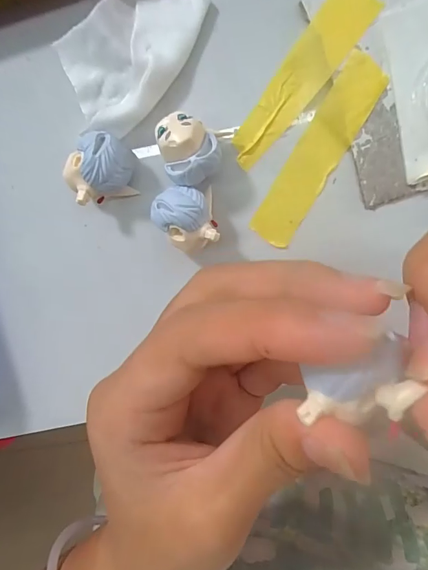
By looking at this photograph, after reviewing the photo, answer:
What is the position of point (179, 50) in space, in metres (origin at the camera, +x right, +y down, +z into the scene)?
(-0.014, -0.095, 0.162)

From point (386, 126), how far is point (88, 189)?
12.6cm

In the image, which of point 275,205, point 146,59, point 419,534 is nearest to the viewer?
point 146,59

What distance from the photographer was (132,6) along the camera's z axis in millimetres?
161

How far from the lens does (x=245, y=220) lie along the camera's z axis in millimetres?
179

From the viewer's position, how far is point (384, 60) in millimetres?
163

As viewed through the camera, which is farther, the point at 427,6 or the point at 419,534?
the point at 419,534

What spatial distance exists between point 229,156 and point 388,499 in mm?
204

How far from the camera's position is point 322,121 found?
0.556 feet

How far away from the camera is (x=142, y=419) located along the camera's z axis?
10.5 cm

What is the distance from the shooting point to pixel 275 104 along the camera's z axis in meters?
0.170

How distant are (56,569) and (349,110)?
256 mm

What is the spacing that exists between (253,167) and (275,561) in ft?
0.636

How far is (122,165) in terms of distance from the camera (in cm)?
15.9

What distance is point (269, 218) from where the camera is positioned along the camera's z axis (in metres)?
0.179

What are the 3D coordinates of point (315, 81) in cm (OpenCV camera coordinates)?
(4.2, -8.5, 16.7)

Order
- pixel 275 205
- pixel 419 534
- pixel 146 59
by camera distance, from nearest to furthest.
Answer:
pixel 146 59
pixel 275 205
pixel 419 534

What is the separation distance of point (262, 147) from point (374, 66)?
0.177 ft

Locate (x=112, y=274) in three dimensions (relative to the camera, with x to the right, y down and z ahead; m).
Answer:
(-0.046, -0.005, 0.184)

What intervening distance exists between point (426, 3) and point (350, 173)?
0.070m

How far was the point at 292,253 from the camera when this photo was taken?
0.182 m

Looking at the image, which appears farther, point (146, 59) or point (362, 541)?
point (362, 541)
